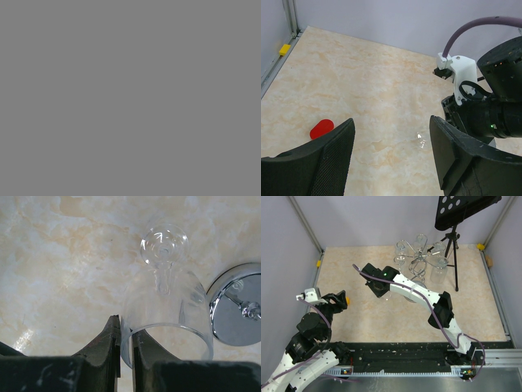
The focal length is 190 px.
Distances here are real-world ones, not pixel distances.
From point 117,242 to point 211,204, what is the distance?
14.1 centimetres

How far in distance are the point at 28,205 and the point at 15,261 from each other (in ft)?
0.257

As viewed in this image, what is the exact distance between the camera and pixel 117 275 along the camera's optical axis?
0.916 ft

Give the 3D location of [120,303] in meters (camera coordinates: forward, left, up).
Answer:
(0.296, 0.015, -0.014)

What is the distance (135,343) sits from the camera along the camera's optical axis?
92 millimetres

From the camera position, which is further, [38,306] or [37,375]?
[38,306]

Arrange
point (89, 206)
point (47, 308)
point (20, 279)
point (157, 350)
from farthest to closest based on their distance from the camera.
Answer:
point (47, 308)
point (20, 279)
point (89, 206)
point (157, 350)

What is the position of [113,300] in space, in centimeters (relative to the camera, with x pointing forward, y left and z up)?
(29.3, 2.7, -1.1)

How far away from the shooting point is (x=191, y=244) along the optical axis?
27.2 centimetres

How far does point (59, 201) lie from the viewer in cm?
23.8

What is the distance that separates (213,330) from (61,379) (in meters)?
0.322

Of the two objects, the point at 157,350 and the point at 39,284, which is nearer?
the point at 157,350

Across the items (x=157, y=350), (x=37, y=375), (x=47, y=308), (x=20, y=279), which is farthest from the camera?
(x=47, y=308)

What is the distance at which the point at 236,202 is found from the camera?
25.7cm

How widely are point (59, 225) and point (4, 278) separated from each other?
0.113 meters

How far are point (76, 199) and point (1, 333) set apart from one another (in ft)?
0.785

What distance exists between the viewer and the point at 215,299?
29.0 centimetres

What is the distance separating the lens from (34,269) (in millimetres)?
266

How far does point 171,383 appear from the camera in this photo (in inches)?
1.22

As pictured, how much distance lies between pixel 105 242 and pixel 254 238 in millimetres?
226

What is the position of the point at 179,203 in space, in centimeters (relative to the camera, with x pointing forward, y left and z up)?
(25.1, -6.8, 12.5)

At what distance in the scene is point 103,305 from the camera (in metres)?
0.295

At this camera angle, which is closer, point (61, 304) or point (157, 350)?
point (157, 350)
